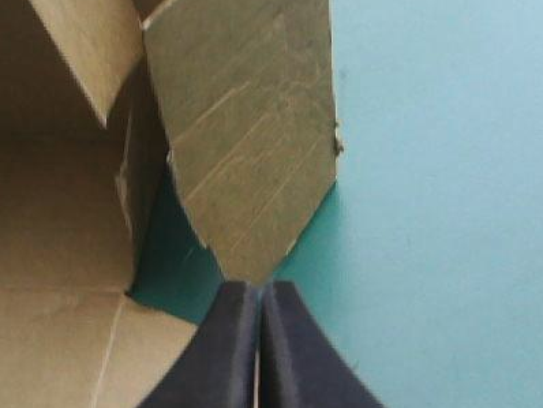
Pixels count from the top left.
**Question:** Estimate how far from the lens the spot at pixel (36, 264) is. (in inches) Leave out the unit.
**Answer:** 13.5

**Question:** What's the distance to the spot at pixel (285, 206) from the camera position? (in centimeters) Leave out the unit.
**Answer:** 32.2

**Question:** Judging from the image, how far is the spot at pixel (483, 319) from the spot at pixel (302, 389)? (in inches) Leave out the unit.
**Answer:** 9.9

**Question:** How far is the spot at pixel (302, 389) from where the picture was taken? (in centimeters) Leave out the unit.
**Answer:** 8.5

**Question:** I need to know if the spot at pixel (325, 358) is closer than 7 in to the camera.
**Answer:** Yes.

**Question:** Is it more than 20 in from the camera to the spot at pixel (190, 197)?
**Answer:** No.

